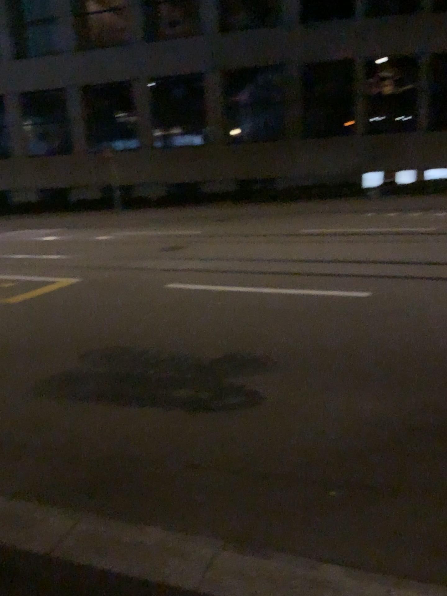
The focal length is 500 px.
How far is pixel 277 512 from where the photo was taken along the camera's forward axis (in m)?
2.53

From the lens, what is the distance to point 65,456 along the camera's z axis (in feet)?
10.4

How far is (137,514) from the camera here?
8.40 ft

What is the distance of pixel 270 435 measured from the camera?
10.6ft

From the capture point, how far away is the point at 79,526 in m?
2.43

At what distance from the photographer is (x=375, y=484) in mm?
2684

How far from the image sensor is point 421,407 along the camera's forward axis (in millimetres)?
3389

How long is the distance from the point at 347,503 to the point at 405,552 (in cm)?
39

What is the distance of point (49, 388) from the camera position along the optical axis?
4176mm

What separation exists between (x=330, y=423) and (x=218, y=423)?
0.75 meters

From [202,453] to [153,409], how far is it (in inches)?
29.0

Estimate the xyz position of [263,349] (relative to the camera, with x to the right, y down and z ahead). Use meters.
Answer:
(0.38, 0.54, 4.68)

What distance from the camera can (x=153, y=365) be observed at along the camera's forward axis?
4.51m

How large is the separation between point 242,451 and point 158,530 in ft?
2.73

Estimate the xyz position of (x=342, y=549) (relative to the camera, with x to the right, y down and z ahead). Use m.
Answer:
(0.54, 1.15, 2.24)

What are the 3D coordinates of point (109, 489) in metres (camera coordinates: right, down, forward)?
(-0.63, 1.10, 2.80)

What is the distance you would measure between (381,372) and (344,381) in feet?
1.11
